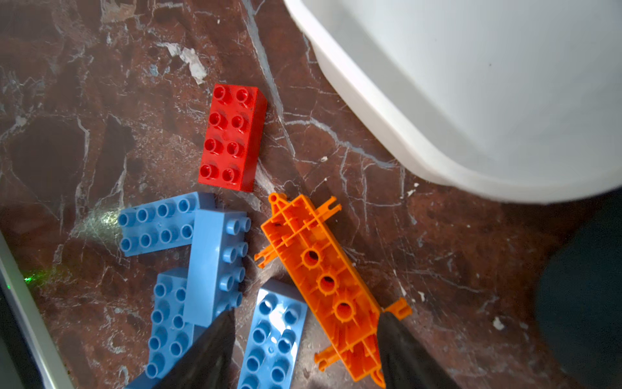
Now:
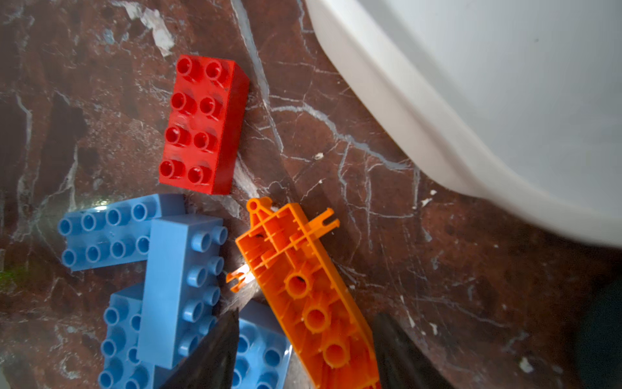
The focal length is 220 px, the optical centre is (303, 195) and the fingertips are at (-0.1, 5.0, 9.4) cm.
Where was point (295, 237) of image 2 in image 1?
[307, 221]
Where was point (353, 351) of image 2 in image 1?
[359, 308]
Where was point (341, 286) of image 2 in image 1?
[347, 259]
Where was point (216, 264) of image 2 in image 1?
[242, 247]
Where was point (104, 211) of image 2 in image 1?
[155, 206]
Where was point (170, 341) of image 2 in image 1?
[209, 306]
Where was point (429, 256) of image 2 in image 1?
[415, 236]
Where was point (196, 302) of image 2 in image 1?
[229, 276]
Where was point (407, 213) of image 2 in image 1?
[396, 202]
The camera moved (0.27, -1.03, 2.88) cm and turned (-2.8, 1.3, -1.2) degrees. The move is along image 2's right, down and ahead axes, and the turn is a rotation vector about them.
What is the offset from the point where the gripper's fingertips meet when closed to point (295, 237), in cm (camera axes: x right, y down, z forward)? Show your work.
Same point in image 1: (307, 221)
Lens distortion: small
Corrected for the turn = (307, 221) rotated by (2.8, -1.3, 1.2) degrees = (302, 210)
Shift in y = 210 - 237 = -27 px
Pixels from centre = 210 - 195 = 15 px
Depth = (focal length × move down - pixels from centre × move ahead) / shift = (220 × (-1.03) - 15 × 2.88) / (-27) = (-226.6 - 43.2) / (-27) = -269.8 / (-27) = 10.0 cm
Right of the camera = (x - centre x) × depth / focal length = (295 - 303) × 10.0 / 220 = -0.4 cm
Down from the camera = (y - centre y) × depth / focal length = (237 - 195) × 10.0 / 220 = 1.9 cm
From the fingertips = (right, down, depth) - fingertips = (-0.4, 1.9, 10.0) - (-0.1, 5.0, 9.4) = (-0.3, -3.1, 0.6) cm
Would closing now pinch that exact spot? no
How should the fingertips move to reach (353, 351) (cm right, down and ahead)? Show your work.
Same point in image 1: (359, 308)
Lens distortion: small
Corrected for the turn = (359, 308) rotated by (2.8, -1.3, 1.2) degrees = (350, 295)
Shift in y = 295 - 351 = -56 px
Pixels from centre = 295 - 195 = 100 px
Depth = (focal length × move down - pixels from centre × move ahead) / shift = (220 × (-1.03) - 100 × 2.88) / (-56) = (-226.6 - 288) / (-56) = -514.6 / (-56) = 9.2 cm
Right of the camera ≈ 2.1 cm
Down from the camera ≈ 6.1 cm
From the fingertips = (right, down, depth) - fingertips = (2.1, 6.1, 9.2) - (-0.1, 5.0, 9.4) = (2.2, 1.1, -0.2) cm
Would closing now pinch that exact spot? maybe
